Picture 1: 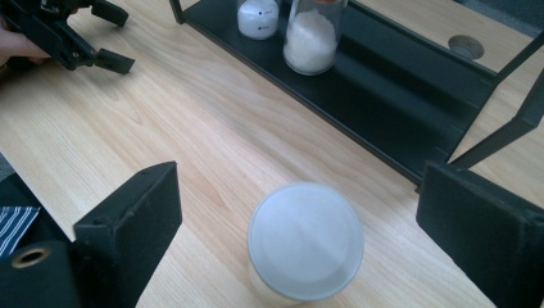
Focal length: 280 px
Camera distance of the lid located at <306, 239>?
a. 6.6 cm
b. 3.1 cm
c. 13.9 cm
c. 13.9 cm
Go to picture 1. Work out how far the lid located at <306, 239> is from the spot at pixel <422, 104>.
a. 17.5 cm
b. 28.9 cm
b. 28.9 cm
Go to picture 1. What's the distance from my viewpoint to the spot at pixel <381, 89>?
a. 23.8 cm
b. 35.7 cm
b. 35.7 cm
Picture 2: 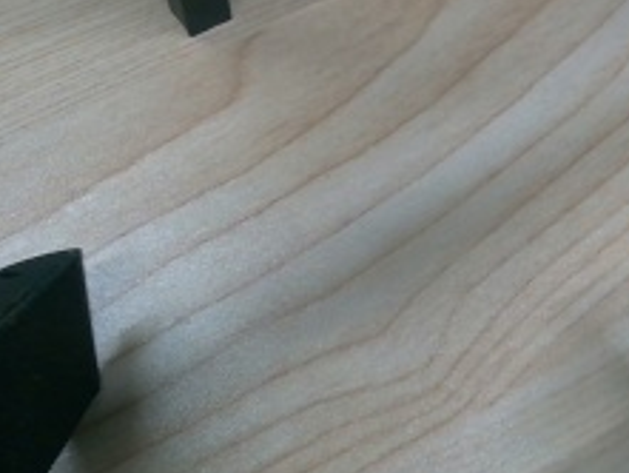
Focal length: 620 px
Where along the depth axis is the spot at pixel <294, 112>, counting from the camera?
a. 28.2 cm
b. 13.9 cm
b. 13.9 cm
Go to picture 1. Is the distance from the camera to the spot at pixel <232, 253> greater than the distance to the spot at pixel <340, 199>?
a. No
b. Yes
b. Yes
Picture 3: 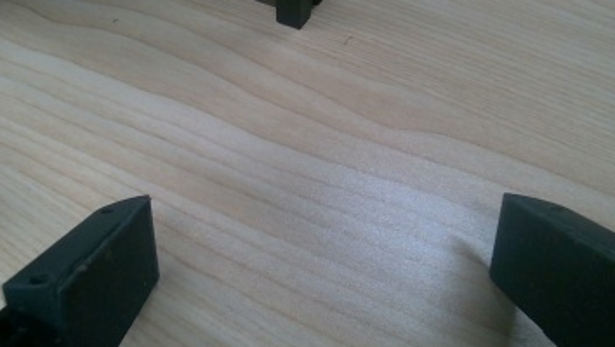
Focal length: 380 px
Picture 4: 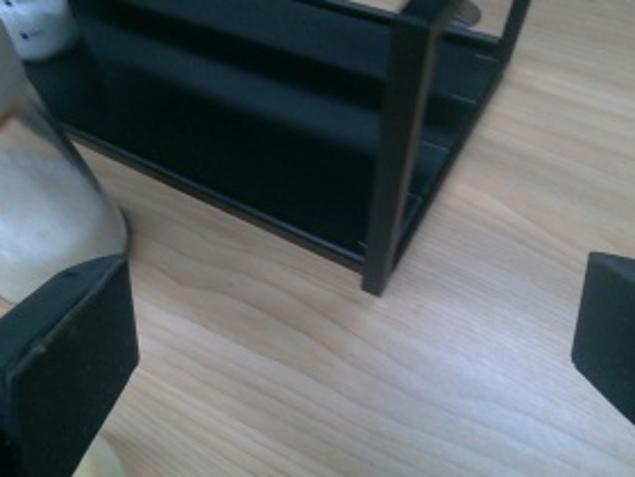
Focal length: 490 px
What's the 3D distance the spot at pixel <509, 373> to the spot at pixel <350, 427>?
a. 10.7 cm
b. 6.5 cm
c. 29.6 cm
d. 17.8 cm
b. 6.5 cm
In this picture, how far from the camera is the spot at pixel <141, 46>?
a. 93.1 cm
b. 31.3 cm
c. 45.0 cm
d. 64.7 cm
b. 31.3 cm
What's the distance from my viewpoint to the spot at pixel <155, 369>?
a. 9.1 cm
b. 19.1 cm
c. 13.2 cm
b. 19.1 cm
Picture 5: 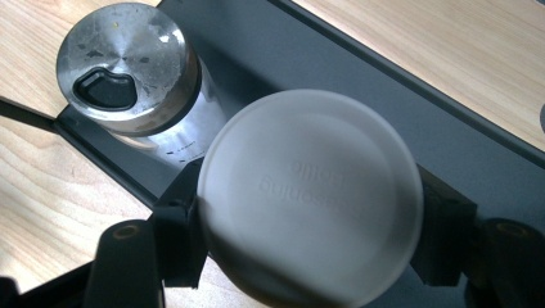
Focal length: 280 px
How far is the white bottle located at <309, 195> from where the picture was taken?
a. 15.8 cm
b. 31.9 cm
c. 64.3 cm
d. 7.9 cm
d. 7.9 cm
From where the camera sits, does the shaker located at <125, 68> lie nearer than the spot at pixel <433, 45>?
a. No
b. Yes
b. Yes
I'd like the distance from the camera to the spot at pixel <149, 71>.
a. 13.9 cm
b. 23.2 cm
a. 13.9 cm
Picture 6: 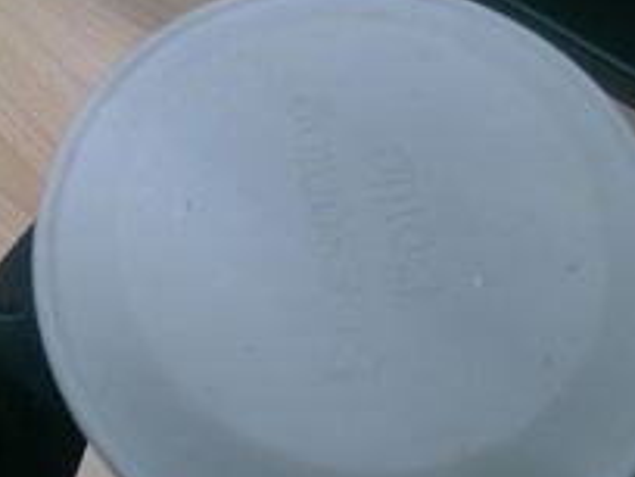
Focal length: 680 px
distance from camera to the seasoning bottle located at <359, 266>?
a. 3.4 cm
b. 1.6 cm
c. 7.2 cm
c. 7.2 cm
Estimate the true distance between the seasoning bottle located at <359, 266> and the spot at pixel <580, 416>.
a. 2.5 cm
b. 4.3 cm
a. 2.5 cm
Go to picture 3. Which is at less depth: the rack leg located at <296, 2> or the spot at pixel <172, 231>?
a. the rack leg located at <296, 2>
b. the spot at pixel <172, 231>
b. the spot at pixel <172, 231>
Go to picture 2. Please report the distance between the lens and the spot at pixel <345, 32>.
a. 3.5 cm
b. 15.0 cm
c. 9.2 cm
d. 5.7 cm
b. 15.0 cm
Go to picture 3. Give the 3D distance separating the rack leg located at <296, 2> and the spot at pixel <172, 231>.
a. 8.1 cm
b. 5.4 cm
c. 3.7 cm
a. 8.1 cm
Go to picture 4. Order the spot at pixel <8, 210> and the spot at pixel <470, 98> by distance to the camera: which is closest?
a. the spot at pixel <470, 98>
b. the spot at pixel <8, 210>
b. the spot at pixel <8, 210>
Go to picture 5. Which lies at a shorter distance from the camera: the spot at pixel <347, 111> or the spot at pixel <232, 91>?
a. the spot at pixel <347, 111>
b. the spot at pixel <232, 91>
a. the spot at pixel <347, 111>
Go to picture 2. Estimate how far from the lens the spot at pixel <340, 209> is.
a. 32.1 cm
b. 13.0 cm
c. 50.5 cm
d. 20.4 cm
b. 13.0 cm
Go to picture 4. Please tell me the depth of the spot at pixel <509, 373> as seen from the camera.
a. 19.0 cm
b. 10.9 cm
a. 19.0 cm
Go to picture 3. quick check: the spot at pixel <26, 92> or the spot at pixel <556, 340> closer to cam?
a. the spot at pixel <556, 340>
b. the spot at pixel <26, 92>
a. the spot at pixel <556, 340>
